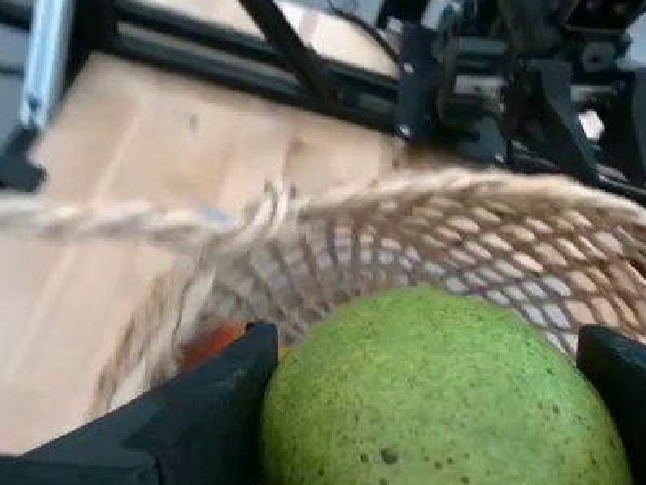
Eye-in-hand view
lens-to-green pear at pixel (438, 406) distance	75 millimeters
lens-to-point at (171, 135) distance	489 millimeters
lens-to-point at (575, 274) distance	325 millimeters
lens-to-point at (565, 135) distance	300 millimeters
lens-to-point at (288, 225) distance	194 millimeters
